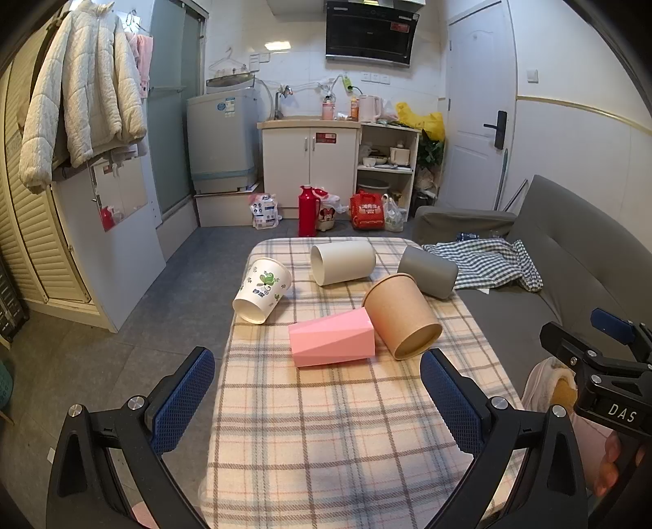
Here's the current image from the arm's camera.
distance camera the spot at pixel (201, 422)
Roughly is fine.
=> ~66 cm.
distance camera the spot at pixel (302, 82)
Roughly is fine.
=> ~167 cm.
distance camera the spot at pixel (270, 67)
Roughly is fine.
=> ~157 cm.
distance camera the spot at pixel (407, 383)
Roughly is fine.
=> ~28 cm.
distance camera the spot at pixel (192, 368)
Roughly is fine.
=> ~8 cm.
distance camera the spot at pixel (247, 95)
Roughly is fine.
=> ~144 cm.
